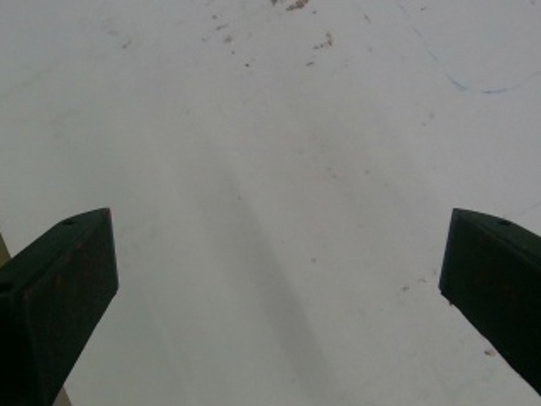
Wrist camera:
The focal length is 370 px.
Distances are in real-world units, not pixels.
The direct distance between the spot at pixel 158,131 and the spot at pixel 480,237 works out to 19 centimeters.
The distance from the camera to the spot at pixel 480,66 comes out to 25 centimeters.
The image puts the spot at pixel 158,131 at a depth of 23 centimeters.
